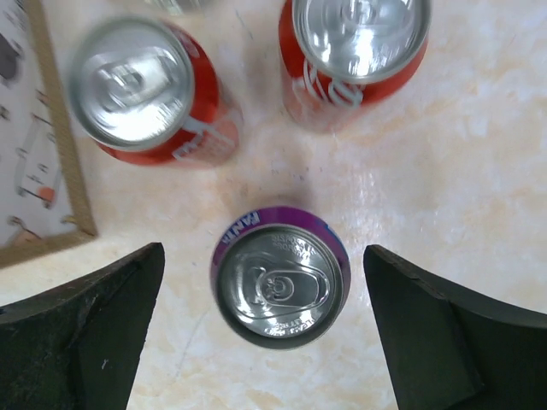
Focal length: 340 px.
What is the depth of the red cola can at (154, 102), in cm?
14.0
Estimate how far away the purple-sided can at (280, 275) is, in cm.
14.5
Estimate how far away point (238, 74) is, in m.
0.25
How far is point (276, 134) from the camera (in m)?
0.25
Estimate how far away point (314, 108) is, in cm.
16.6
